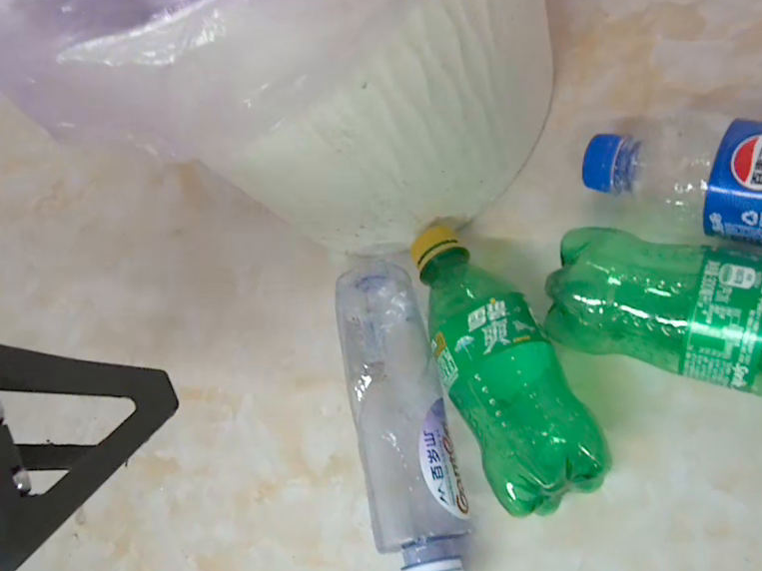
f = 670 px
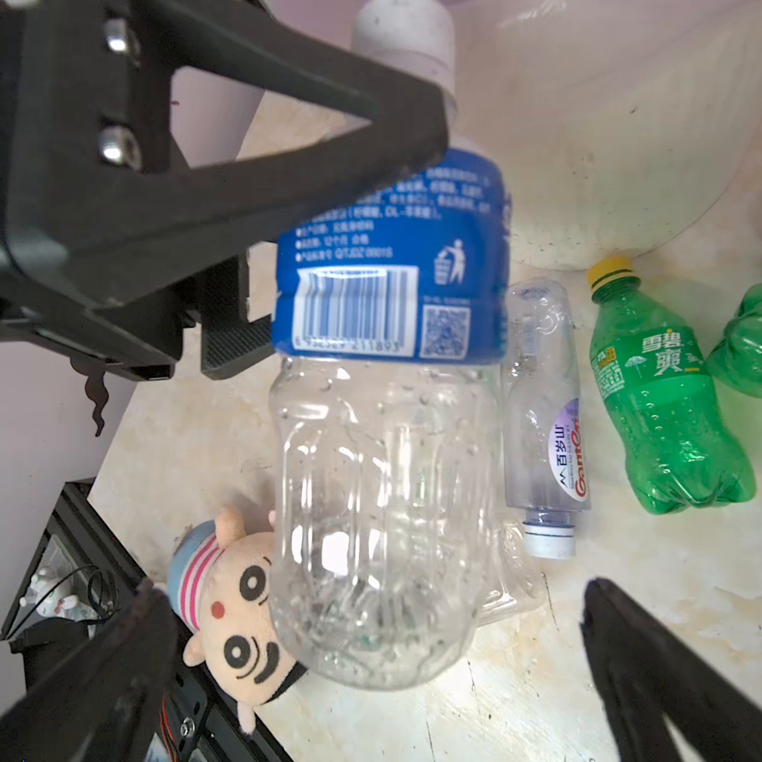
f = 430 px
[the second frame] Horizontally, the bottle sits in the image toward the right.
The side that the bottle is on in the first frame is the right.
